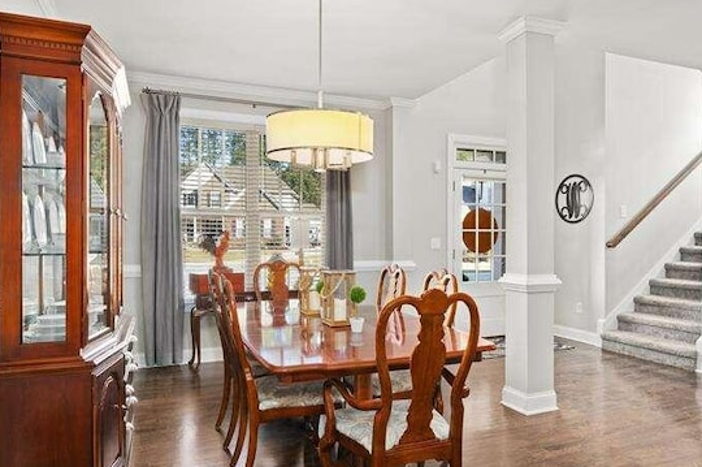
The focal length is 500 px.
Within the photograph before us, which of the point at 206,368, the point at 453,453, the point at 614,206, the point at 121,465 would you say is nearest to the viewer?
the point at 453,453

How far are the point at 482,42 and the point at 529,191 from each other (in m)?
1.30

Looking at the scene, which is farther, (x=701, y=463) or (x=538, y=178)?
(x=538, y=178)

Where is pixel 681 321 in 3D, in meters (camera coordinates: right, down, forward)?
(3.43, 0.92, 5.01)

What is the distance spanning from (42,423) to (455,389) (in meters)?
1.69

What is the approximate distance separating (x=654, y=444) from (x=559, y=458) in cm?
67

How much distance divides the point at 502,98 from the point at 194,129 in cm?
364

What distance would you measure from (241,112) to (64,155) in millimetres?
3079

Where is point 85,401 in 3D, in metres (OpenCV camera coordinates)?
(-1.11, 0.70, 2.12)

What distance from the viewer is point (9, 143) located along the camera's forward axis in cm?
208

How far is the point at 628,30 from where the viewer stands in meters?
3.70

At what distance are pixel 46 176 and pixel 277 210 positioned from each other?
10.5 feet

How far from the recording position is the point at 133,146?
4749 mm

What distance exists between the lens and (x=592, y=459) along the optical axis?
2.67 meters

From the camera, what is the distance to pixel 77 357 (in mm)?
2139

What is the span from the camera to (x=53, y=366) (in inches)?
82.2

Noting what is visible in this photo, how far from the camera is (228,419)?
3.40m

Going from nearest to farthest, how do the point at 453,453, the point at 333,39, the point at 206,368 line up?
the point at 453,453, the point at 333,39, the point at 206,368

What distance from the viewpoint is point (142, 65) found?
14.8 feet

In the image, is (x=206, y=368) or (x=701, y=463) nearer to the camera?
(x=701, y=463)

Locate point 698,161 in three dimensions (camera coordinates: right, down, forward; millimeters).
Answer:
(4348, -893, 6101)

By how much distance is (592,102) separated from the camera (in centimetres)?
566

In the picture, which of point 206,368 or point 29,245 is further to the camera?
point 206,368
